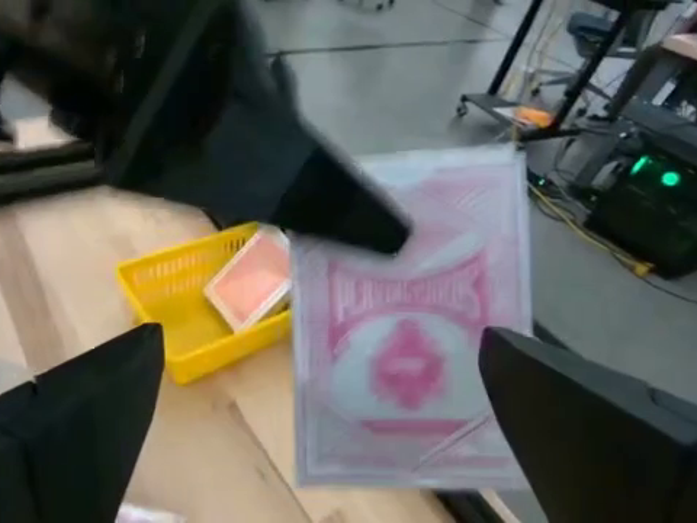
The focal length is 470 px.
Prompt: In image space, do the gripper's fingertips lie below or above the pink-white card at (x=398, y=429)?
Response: above

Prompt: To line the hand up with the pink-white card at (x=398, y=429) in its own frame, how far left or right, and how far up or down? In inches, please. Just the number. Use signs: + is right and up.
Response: 0.9, -1.3

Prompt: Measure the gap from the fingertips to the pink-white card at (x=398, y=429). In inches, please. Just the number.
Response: 1.6

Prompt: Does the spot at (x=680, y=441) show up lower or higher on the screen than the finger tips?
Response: lower

